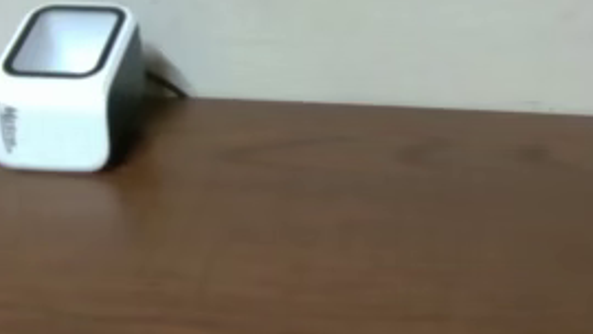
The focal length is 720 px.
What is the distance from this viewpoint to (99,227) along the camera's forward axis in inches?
17.97

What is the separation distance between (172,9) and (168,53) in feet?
0.126

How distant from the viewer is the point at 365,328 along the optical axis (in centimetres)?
36.1

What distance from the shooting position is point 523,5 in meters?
0.566

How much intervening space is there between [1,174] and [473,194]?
0.329 m

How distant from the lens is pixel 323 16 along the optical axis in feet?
1.951

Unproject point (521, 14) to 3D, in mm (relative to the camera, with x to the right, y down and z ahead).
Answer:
(183, -124, 570)

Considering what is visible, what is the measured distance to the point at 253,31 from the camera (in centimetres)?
60.9

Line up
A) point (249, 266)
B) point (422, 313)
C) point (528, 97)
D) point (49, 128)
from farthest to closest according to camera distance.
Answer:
point (528, 97) > point (49, 128) > point (249, 266) > point (422, 313)

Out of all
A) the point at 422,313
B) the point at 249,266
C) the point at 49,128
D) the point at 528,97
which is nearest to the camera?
the point at 422,313

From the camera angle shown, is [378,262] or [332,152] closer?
[378,262]

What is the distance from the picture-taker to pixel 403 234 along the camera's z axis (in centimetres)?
43.8

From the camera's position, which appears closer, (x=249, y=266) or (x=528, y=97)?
(x=249, y=266)

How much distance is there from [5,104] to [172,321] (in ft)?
0.719

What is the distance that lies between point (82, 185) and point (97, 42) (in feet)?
0.350

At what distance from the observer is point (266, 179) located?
50.7cm

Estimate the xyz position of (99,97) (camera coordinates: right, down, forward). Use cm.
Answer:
(-13.0, -4.5, 49.5)

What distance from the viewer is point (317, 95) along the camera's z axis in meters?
0.626

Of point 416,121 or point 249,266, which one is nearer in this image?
point 249,266

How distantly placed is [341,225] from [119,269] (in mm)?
136

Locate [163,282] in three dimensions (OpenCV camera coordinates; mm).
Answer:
(-73, 65, 402)

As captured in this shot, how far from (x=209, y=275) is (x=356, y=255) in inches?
3.37

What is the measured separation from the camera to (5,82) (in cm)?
50.6
